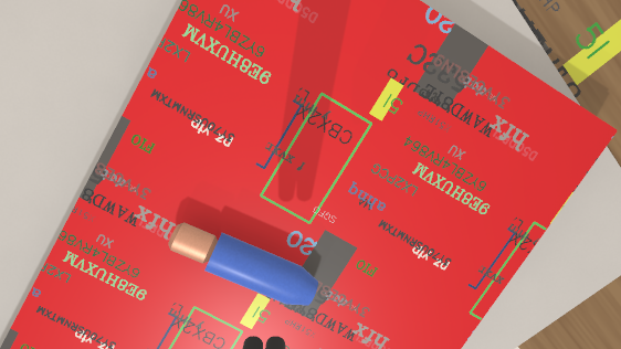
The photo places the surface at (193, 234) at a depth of fifteen centimetres.
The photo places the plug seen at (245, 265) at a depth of fifteen centimetres.
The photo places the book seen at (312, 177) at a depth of fifteen centimetres.
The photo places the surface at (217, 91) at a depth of fifteen centimetres.
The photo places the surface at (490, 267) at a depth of sixteen centimetres.
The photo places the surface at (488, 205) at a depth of sixteen centimetres.
